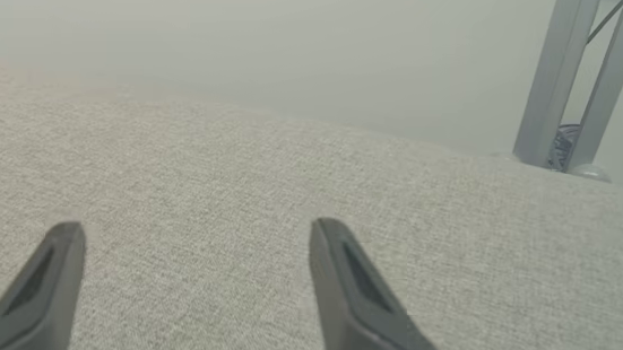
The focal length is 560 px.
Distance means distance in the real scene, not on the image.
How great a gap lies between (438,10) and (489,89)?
9.1 cm

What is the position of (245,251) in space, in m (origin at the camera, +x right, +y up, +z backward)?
(-0.024, -0.028, -0.207)

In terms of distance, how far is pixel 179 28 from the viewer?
0.656 m

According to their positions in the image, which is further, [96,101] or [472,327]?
[96,101]

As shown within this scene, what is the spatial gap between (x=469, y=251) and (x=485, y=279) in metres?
0.018

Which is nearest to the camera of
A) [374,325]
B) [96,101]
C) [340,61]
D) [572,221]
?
[374,325]

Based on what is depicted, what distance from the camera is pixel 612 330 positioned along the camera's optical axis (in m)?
0.193

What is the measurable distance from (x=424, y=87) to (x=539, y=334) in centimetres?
43.9

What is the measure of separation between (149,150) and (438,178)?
142 millimetres

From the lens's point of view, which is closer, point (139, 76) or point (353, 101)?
point (353, 101)

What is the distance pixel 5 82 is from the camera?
14.64 inches

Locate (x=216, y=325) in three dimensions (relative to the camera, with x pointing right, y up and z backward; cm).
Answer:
(-2.9, -4.7, -17.1)

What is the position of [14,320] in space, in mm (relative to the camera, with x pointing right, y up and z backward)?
(-42, -21, -73)

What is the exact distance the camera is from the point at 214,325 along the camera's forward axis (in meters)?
0.171

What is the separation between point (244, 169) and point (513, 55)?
381 millimetres

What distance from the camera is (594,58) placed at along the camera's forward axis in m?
0.556

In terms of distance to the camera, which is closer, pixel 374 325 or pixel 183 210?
pixel 374 325

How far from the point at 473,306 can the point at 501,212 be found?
0.076m

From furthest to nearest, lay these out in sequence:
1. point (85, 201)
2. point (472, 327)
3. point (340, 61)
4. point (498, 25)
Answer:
point (340, 61)
point (498, 25)
point (85, 201)
point (472, 327)

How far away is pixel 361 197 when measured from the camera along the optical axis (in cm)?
25.7

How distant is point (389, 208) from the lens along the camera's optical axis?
0.820ft

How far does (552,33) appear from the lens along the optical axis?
549 millimetres

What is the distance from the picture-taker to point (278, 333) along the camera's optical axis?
0.171m
